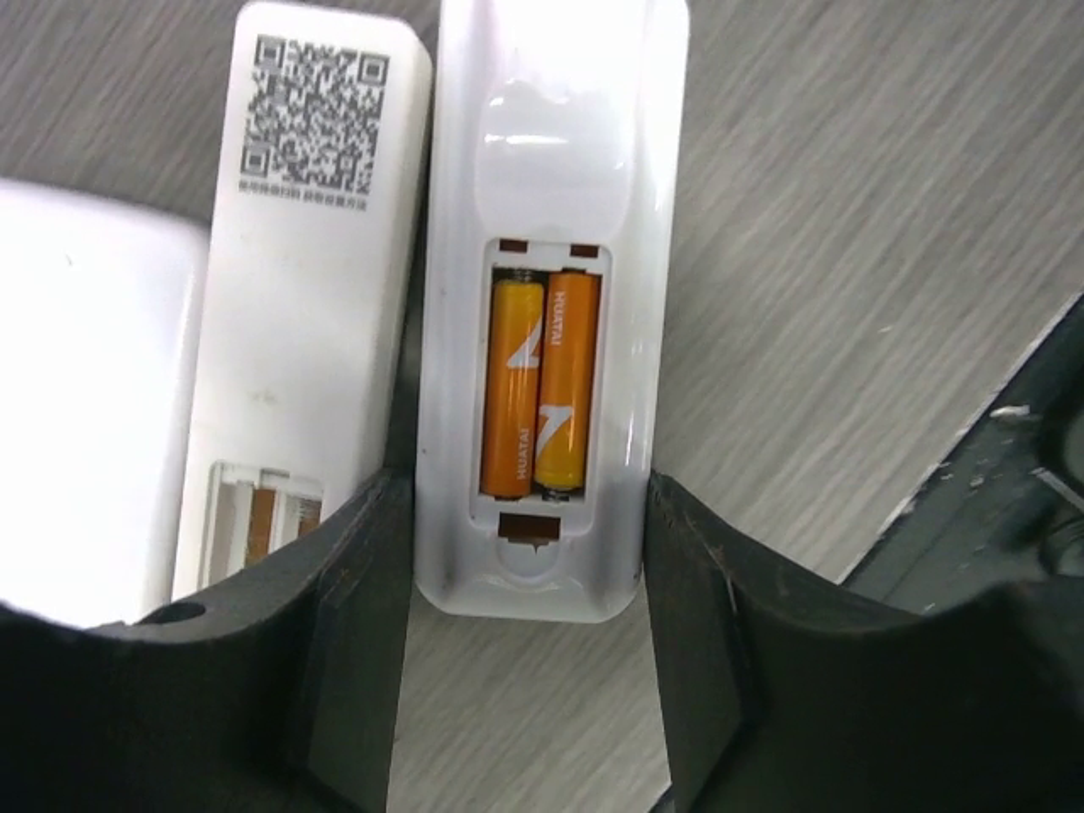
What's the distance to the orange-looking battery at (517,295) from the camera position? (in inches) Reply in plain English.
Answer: In camera coordinates, the orange-looking battery at (517,295) has a depth of 5.0 inches.
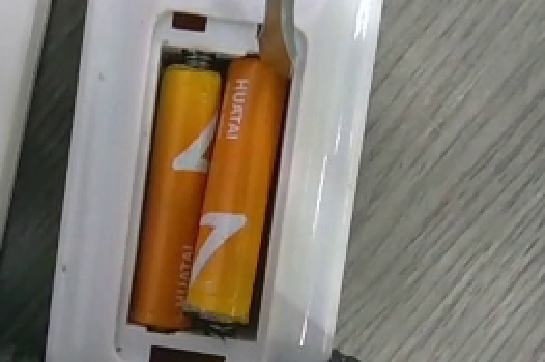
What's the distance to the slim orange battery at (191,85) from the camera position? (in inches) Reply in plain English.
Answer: In camera coordinates, the slim orange battery at (191,85) has a depth of 5.2 inches.
